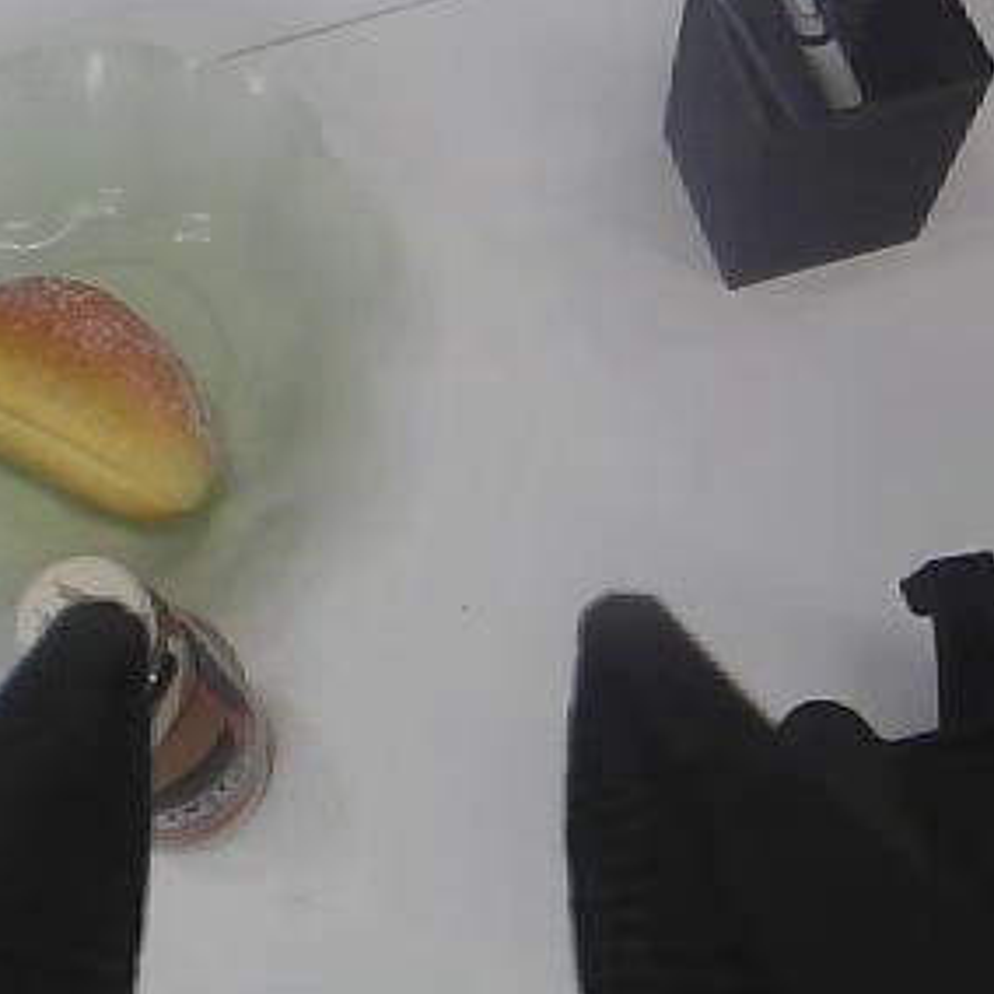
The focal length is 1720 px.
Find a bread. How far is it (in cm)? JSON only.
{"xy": [57, 400], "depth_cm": 54.8}
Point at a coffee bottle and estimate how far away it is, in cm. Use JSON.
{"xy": [201, 747], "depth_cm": 46.1}
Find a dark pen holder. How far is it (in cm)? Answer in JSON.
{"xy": [806, 106], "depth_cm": 54.4}
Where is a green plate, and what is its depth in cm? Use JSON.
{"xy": [257, 187], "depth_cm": 61.5}
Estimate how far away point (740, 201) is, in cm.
56.5
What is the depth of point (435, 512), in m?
0.583
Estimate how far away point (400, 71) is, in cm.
66.8
